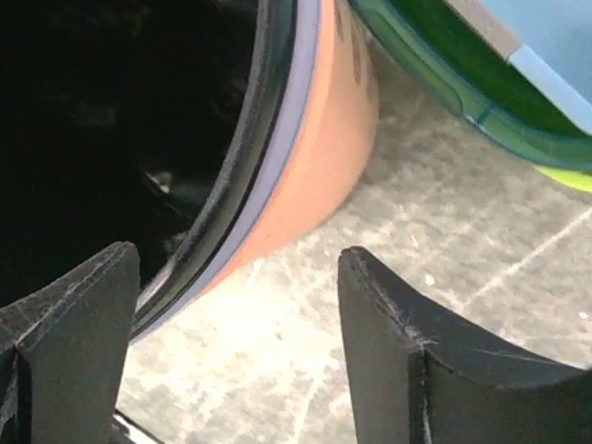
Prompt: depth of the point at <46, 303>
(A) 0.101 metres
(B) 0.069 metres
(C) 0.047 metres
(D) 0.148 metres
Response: (A)

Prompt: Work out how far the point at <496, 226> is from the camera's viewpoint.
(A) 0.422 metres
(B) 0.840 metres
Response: (A)

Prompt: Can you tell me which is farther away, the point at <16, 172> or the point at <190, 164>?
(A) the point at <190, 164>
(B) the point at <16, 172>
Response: (A)

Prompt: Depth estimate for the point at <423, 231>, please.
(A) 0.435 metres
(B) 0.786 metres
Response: (A)

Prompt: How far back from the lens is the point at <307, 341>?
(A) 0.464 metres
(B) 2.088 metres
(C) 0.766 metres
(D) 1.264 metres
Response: (A)

